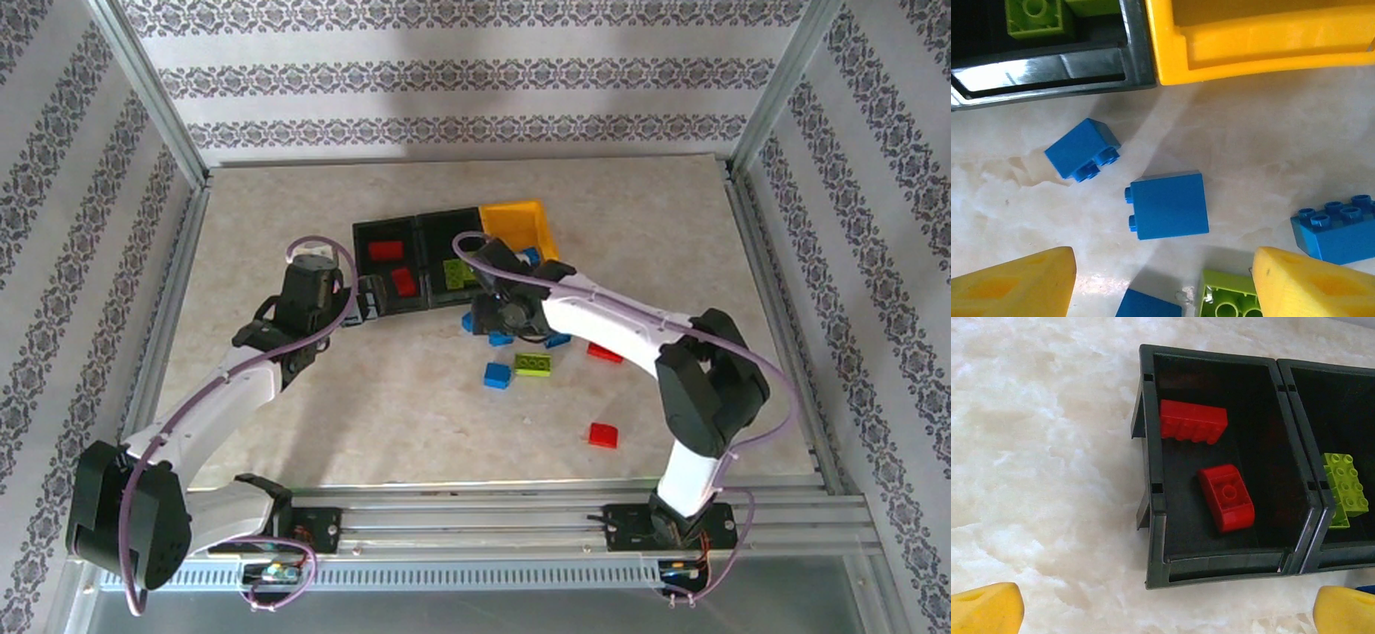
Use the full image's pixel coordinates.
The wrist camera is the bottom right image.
Q: Should the jaws be shifted right to match up with the lime green lego seen at 1344,485? (yes/no)
A: yes
Q: Tell me whether the jaws would still fall short of the lime green lego seen at 1344,485 once pushed 30 centimeters along their axis. (yes/no)
A: no
